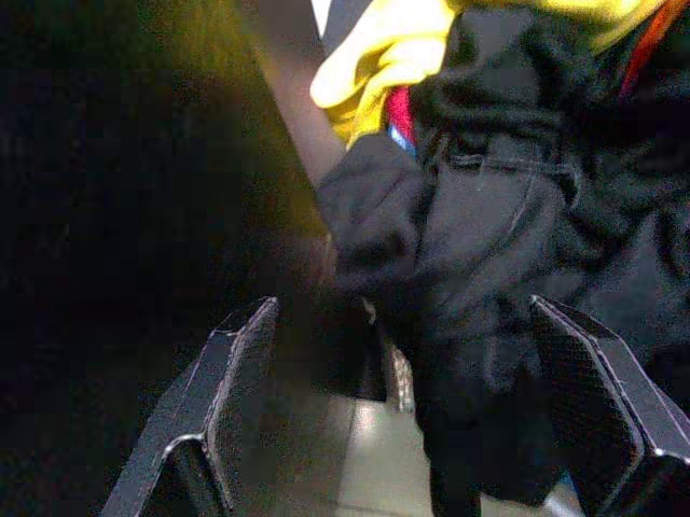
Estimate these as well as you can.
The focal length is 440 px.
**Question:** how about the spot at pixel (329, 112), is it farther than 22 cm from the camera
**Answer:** yes

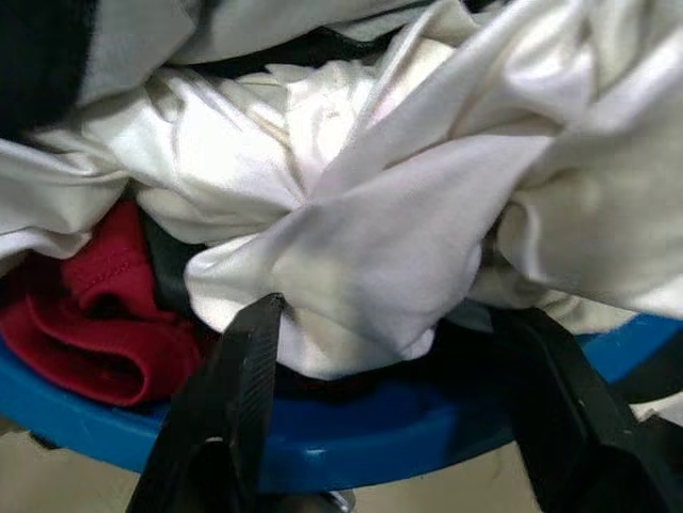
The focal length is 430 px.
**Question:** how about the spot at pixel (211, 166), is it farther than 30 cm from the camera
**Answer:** no

